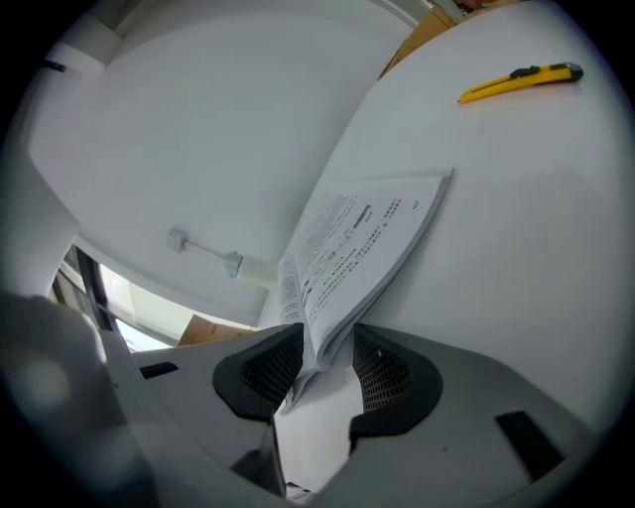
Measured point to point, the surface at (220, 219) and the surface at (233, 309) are 18.3 inches apart.
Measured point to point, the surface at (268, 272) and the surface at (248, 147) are 18.8 inches apart.
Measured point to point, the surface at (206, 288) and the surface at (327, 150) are 33.5 inches apart.
